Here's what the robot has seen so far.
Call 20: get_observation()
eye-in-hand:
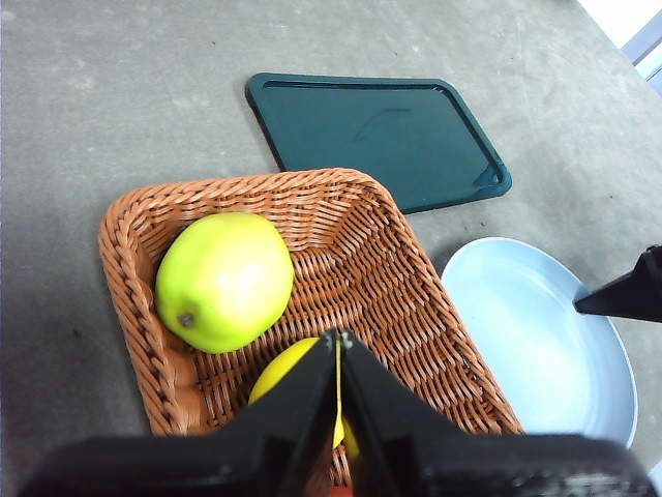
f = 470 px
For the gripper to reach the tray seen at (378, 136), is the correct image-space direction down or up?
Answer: Up
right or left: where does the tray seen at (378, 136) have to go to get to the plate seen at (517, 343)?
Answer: Right
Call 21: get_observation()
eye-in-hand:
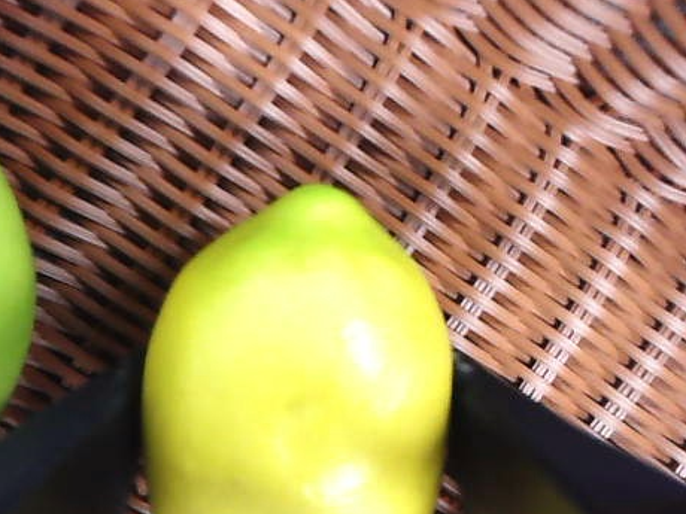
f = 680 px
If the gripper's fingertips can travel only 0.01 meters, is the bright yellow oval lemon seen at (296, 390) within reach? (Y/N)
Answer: N
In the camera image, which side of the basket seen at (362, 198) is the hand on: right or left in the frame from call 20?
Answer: Left
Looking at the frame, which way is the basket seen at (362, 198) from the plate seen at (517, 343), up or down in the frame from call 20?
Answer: Up
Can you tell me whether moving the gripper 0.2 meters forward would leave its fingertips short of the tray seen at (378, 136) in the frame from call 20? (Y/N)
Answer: Y
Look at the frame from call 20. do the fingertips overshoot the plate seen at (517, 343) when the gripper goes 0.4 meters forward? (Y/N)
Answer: Y
